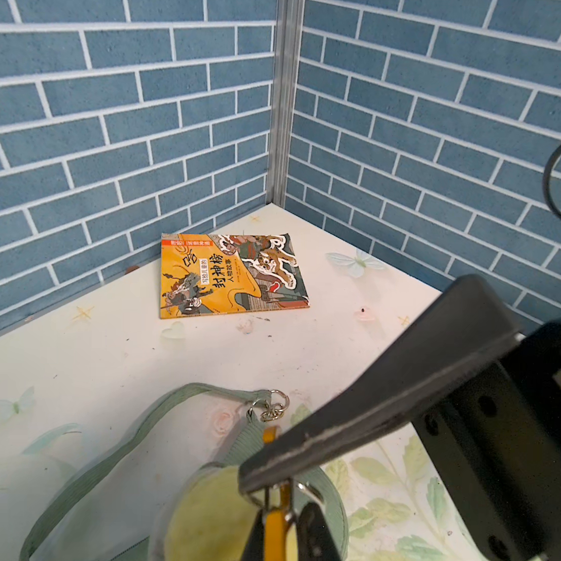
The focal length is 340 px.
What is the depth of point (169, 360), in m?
0.442
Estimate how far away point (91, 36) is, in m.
0.396
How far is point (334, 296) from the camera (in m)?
0.566
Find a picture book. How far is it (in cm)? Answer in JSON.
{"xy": [223, 274], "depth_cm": 55.2}
